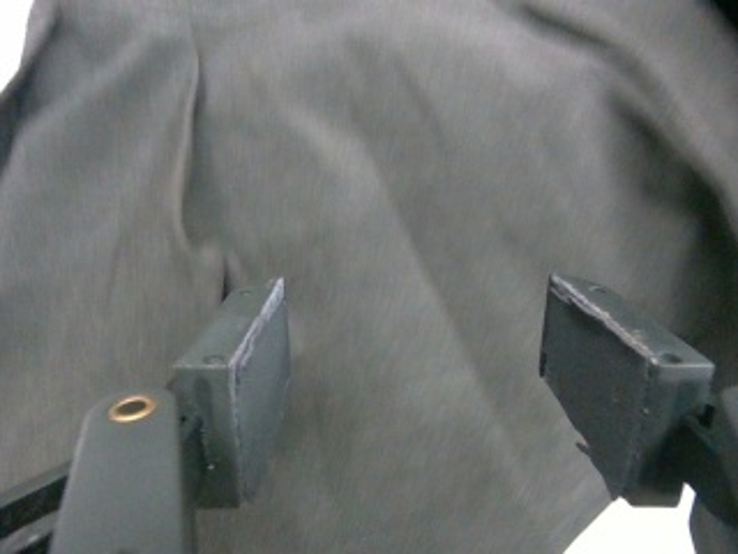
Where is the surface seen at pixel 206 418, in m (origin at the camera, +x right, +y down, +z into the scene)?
(-0.024, 0.021, 0.073)

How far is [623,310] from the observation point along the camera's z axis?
0.085m

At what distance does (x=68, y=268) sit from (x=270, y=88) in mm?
123

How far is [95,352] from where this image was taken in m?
0.191

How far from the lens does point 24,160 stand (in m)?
0.207

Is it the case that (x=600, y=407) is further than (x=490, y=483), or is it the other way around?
(x=490, y=483)

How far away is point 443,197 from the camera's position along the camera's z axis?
0.237 metres

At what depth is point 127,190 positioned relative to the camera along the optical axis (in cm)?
21.1

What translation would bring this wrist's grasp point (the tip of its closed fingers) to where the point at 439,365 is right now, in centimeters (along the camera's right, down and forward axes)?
(2.0, 3.2, 11.0)

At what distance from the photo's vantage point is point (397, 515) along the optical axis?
0.668 ft

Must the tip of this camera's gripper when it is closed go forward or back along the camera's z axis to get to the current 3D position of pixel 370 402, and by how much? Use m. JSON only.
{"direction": "forward", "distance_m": 0.098}

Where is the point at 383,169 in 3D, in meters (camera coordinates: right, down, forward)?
(0.007, -0.051, 0.236)

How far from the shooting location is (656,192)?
257mm

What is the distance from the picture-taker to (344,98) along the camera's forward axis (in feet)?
0.819

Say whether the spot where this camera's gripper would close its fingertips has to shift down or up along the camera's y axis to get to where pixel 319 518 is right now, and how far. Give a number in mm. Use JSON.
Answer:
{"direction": "down", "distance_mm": 88}

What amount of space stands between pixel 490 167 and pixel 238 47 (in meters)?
0.140

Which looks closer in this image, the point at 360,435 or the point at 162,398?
the point at 162,398

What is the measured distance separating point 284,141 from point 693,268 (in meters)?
0.213

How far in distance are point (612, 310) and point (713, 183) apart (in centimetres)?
22.8

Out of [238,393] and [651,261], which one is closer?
[238,393]

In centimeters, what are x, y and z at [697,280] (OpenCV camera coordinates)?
(16.8, 0.2, 25.1)

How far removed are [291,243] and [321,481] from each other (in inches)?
3.87

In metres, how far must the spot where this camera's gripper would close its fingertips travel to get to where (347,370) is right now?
0.108

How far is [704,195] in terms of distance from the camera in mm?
259

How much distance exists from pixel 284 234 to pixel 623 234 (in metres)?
0.166
